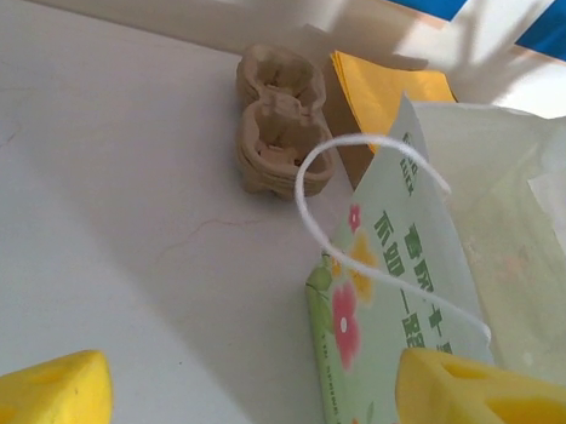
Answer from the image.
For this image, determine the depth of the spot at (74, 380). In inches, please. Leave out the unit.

3.0

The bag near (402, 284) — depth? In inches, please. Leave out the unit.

10.9

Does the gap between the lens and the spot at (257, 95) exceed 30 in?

No.

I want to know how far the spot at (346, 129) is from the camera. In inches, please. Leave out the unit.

24.5

